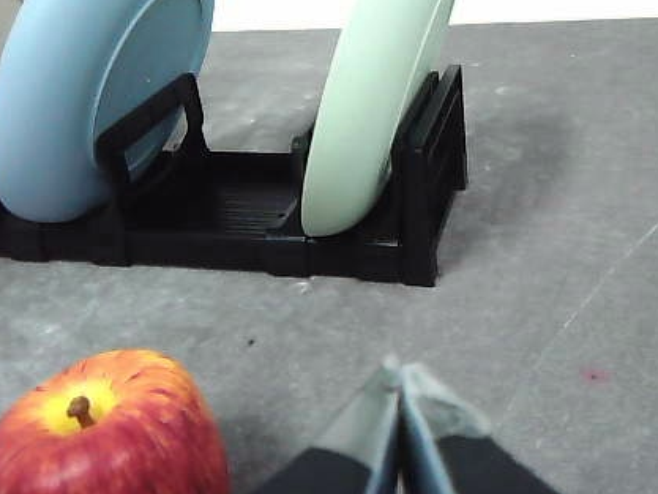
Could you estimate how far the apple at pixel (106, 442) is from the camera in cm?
About 21.4 cm from the camera.
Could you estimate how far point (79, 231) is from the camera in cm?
About 42.2 cm from the camera.
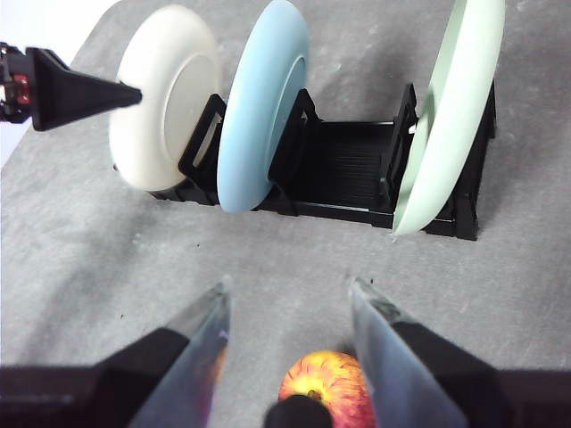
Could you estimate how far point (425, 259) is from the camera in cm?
About 35.6 cm from the camera.
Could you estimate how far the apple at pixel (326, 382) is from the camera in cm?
About 28.0 cm from the camera.
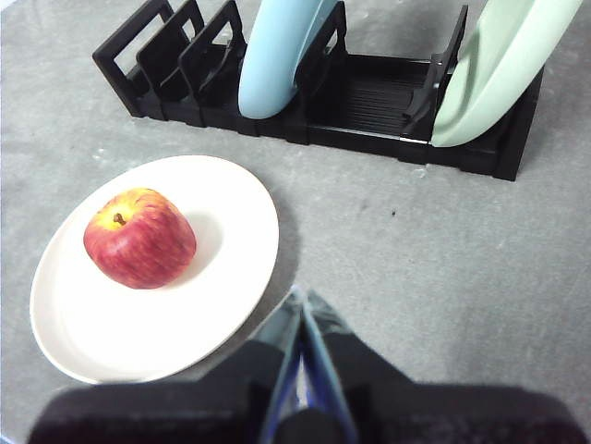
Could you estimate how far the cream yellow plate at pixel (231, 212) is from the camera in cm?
About 35.2 cm from the camera.
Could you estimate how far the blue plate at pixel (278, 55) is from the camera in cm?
About 28.3 cm from the camera.
